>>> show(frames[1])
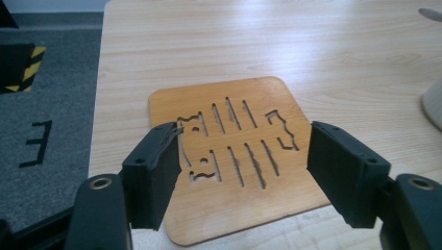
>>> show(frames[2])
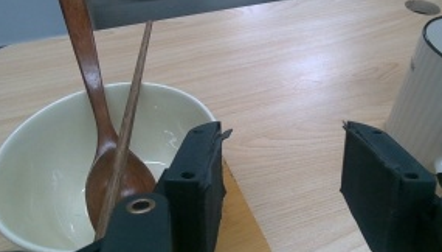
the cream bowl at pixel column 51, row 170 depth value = 21.7 centimeters
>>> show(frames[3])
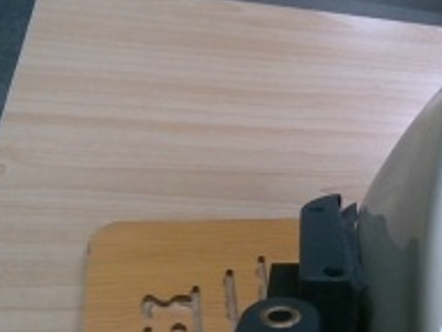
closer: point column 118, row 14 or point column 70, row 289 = point column 70, row 289
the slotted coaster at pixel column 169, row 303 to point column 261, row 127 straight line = 12.3 centimeters
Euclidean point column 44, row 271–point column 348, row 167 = 16.1 centimeters
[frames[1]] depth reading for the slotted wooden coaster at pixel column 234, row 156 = 18.3 centimeters
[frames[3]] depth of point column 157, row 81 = 30.8 centimeters
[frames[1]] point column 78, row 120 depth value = 91.4 centimeters
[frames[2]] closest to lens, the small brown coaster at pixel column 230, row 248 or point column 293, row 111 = the small brown coaster at pixel column 230, row 248
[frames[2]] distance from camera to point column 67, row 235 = 21.1 centimeters
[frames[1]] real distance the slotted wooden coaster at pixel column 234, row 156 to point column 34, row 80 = 121.8 centimeters
